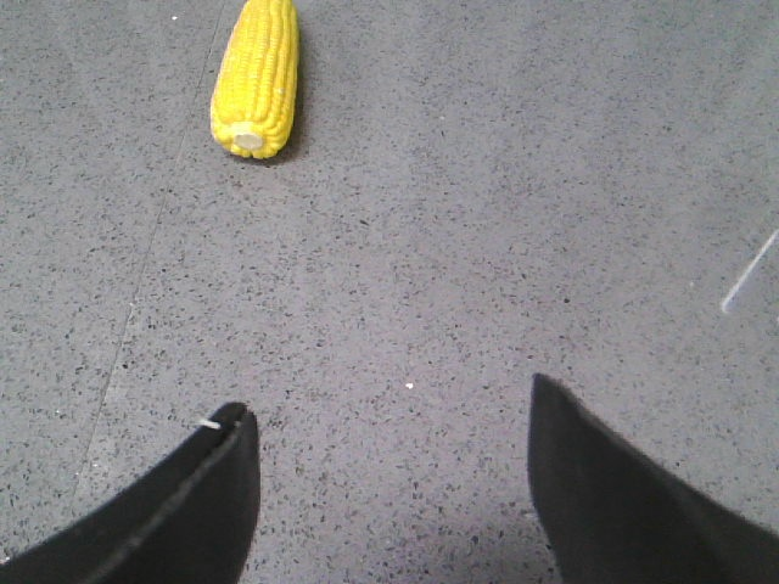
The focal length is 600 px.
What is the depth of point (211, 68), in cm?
45.4
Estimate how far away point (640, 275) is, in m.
0.345
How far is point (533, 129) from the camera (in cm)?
42.1
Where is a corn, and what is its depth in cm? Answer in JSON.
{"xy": [252, 100], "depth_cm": 36.8}
